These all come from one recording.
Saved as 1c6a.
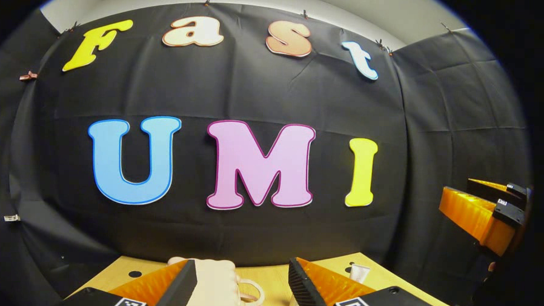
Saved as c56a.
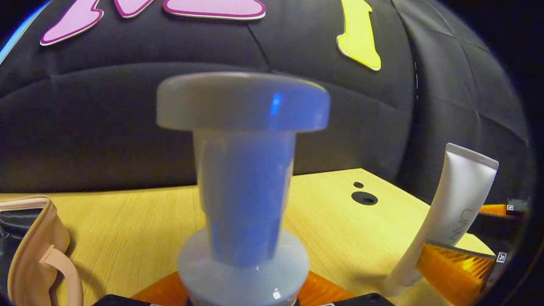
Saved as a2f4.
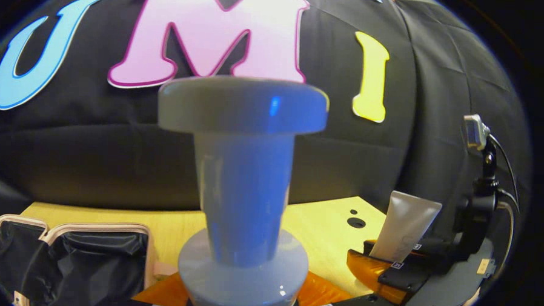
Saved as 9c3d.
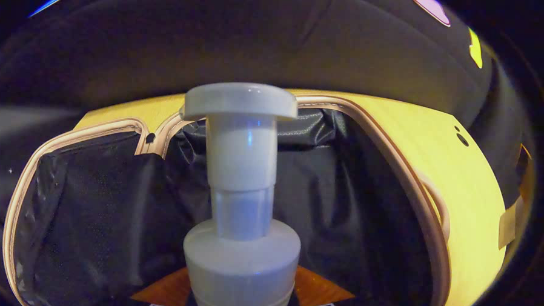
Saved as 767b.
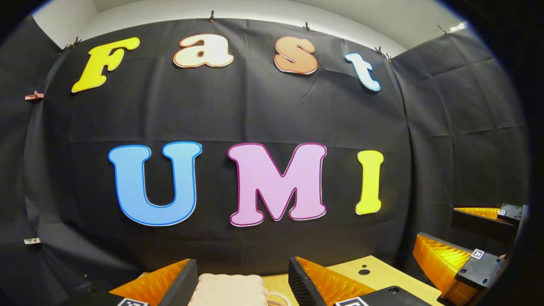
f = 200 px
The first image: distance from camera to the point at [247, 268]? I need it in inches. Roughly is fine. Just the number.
26
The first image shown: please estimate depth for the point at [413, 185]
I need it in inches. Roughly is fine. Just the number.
31
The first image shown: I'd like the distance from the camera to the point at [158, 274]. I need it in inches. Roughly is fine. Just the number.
4
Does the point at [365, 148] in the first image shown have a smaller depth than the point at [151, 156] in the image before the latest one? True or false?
false
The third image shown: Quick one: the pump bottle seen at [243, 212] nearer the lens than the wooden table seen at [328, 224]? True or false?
true
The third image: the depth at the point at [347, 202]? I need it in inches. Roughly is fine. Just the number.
23
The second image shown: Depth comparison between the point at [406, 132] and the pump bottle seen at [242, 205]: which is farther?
point at [406, 132]
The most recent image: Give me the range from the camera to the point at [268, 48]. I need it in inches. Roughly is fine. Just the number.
30
